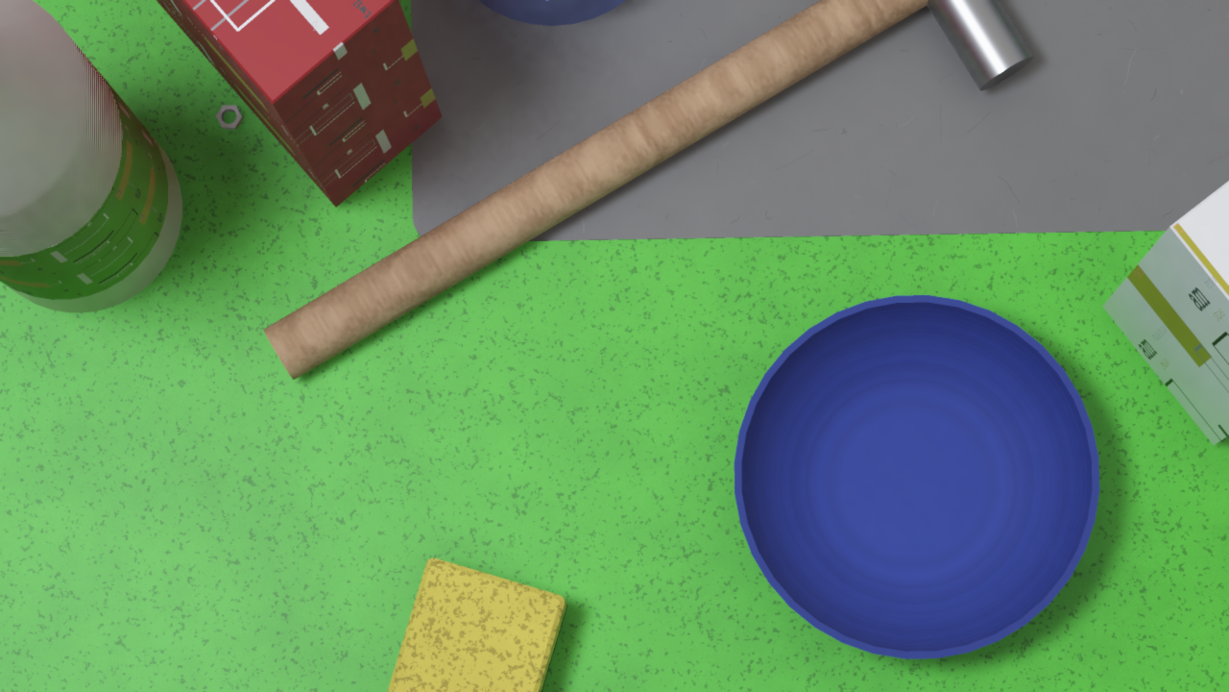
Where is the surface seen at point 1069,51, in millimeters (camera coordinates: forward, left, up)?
(1460, -193, 125)

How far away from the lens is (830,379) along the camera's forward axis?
4.697 feet

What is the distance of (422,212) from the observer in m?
1.458

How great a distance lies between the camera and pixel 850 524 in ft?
4.703

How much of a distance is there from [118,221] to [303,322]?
0.115m

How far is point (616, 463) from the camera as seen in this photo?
1.443 meters

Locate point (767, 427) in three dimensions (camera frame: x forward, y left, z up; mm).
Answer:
(1420, -63, -34)

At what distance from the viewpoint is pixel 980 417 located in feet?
4.716

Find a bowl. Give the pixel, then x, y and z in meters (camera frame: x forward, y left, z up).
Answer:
(916, 477), at (1.435, -0.126, -0.055)

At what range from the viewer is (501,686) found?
1.400m

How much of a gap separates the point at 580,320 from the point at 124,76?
22.2cm

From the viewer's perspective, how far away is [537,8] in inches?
56.51

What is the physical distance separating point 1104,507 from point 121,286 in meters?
0.420

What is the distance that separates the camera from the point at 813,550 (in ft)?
4.680

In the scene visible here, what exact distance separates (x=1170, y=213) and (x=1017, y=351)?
9.7 cm
